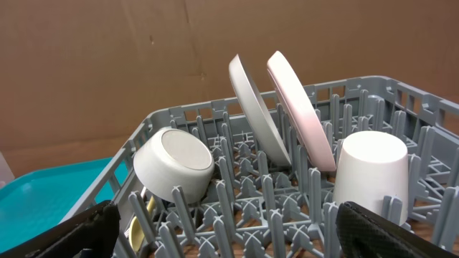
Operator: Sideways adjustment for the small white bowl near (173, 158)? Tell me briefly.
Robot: Should be 7.0 centimeters to the left.
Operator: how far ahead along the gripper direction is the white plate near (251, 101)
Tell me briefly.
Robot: Around 19.2 centimeters forward.
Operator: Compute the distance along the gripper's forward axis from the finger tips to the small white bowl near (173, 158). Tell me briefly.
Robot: That'd be 18.2 centimeters.
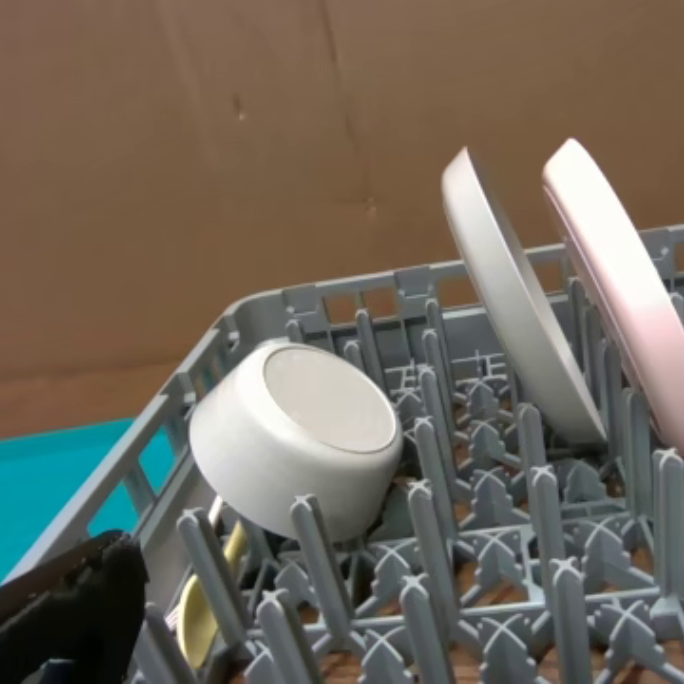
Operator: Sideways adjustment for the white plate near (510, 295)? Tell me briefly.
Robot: Should be 3.4 centimeters to the right.
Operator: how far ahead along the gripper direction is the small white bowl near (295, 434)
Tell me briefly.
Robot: Around 17.8 centimeters forward.
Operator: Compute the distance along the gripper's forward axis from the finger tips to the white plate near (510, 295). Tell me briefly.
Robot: That'd be 18.7 centimeters.
